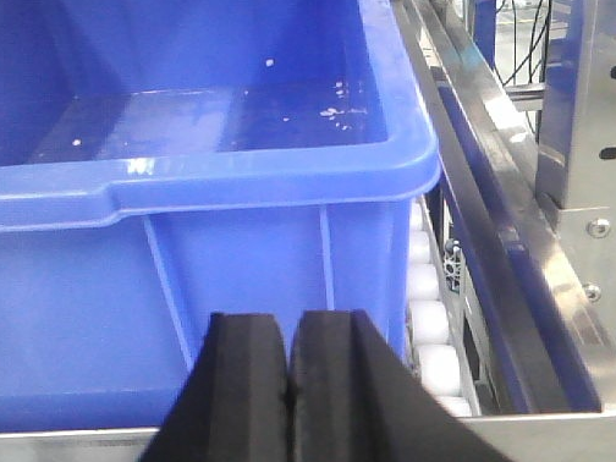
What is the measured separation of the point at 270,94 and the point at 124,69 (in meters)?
0.167

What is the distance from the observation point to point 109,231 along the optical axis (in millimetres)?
239

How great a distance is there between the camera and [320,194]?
0.210 meters

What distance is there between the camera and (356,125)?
1.858 ft

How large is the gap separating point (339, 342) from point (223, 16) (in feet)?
1.917

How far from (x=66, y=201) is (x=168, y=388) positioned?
13.0 cm

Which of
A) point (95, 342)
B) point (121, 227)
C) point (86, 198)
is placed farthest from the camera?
point (95, 342)

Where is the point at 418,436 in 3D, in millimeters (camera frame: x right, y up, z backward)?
(14, -25, -77)

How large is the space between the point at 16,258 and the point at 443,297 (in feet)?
0.994

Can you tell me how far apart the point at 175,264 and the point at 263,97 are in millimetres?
418

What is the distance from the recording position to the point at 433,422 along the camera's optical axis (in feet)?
0.265

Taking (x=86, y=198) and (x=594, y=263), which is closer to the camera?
(x=86, y=198)

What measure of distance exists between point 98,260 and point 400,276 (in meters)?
0.126

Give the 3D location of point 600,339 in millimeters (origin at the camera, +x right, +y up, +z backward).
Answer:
(150, -55, -323)

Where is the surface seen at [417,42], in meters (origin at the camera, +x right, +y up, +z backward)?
(0.130, 0.225, -0.712)

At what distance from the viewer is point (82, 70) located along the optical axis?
65.5cm

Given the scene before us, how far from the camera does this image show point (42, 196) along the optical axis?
206 millimetres

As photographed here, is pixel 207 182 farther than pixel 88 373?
No

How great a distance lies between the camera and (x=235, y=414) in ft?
0.280

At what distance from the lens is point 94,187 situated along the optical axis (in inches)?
8.14

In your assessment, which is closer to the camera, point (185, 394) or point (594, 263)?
point (185, 394)

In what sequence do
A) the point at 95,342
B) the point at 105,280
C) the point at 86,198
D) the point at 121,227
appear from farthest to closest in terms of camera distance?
1. the point at 95,342
2. the point at 105,280
3. the point at 121,227
4. the point at 86,198

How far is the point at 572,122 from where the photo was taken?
359 mm
